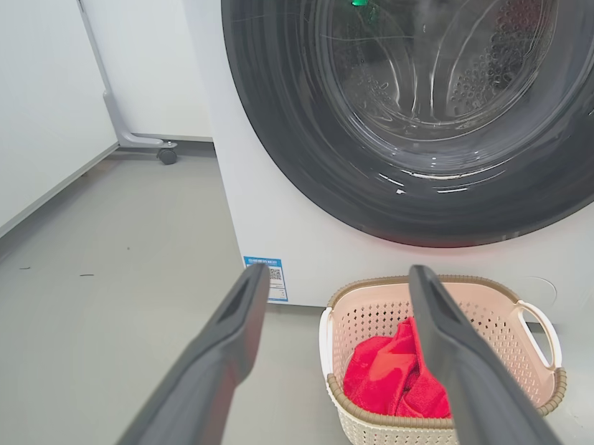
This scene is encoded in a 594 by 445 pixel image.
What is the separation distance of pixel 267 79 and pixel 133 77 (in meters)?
0.824

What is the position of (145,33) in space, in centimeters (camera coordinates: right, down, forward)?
(-38.7, -48.6, 94.3)

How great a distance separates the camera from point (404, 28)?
381mm

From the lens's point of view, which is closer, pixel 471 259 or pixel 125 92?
pixel 471 259

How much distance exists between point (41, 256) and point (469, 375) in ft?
3.193

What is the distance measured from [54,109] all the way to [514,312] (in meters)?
1.035

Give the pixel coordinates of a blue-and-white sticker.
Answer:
(276, 281)

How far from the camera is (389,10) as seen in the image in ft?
1.218

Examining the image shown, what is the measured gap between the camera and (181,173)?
113.2 centimetres

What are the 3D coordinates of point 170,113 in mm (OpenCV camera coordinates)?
(-366, -318, 1081)

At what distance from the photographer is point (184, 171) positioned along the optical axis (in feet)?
3.740

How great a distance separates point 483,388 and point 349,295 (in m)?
0.448

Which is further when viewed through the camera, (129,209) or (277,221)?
(129,209)

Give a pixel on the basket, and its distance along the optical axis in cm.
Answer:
[549, 388], 35.9 cm

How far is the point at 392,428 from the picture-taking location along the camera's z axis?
0.320 m

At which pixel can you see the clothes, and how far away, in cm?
[384, 375], 43.1 cm

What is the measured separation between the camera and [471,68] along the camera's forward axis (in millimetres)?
383

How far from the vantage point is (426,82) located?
40.9cm

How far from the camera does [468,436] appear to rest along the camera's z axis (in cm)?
5.9

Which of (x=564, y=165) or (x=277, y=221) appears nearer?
(x=564, y=165)
